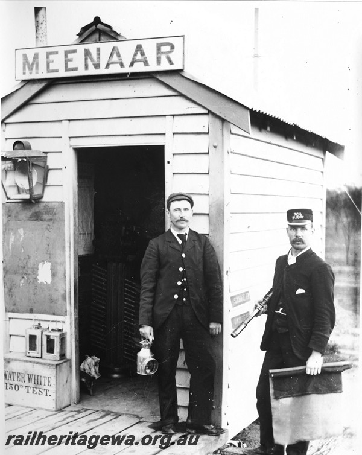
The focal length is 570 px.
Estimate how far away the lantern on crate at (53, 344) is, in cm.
542.2
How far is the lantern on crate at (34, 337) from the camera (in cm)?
546.5
